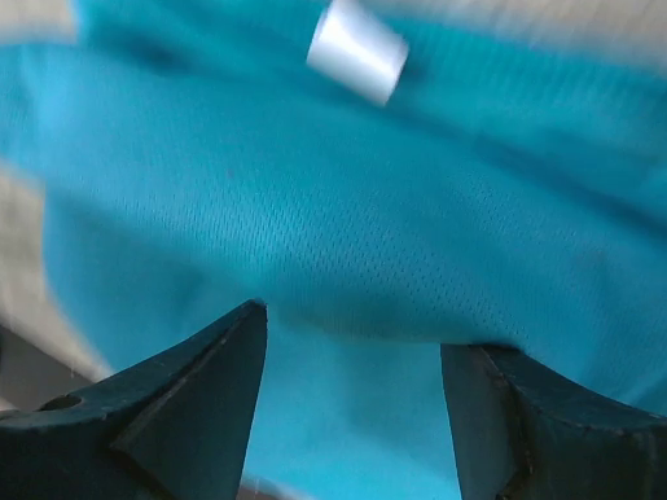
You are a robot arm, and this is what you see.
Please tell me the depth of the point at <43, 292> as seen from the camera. Roughly 32.0 cm.
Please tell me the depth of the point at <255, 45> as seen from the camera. Roughly 15.4 cm.
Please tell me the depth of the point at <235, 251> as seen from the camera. Roughly 12.6 cm.
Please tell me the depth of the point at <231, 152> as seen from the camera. Roughly 13.0 cm.
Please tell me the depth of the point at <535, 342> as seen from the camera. Roughly 11.3 cm.
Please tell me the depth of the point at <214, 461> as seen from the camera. Roughly 10.4 cm.
